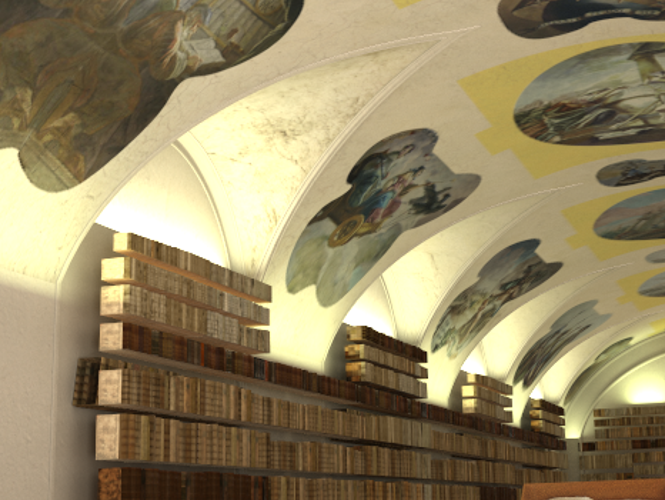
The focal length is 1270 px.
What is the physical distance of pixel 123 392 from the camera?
13349 millimetres

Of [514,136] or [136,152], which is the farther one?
[514,136]

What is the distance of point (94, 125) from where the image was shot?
500 inches

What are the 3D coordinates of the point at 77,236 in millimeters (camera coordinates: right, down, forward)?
(-2643, -145, 13405)

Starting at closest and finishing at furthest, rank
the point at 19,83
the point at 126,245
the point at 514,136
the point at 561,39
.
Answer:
1. the point at 19,83
2. the point at 126,245
3. the point at 561,39
4. the point at 514,136

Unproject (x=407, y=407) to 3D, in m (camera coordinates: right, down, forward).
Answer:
(1.36, 2.85, 22.95)

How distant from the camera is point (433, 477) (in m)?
24.2

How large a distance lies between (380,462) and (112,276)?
8.74 m

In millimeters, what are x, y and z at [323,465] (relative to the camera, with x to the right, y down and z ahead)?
(-127, 3147, 18689)

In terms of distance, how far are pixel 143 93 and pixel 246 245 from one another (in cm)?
492

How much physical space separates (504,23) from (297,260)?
5073 mm

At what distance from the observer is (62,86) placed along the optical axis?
1195 centimetres

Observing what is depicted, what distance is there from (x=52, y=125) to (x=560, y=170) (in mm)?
11004

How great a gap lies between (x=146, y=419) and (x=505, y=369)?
63.8ft

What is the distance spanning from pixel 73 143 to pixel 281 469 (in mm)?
6352

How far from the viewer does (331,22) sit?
13686 millimetres

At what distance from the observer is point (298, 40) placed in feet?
45.1

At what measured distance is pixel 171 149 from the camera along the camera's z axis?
16261 millimetres

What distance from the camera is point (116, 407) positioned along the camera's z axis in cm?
1385

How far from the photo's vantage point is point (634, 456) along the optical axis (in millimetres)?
39238

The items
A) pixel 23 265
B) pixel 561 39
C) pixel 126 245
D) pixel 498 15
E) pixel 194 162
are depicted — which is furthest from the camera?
pixel 194 162

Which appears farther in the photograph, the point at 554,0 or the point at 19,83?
the point at 554,0

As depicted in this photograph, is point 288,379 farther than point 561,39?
Yes
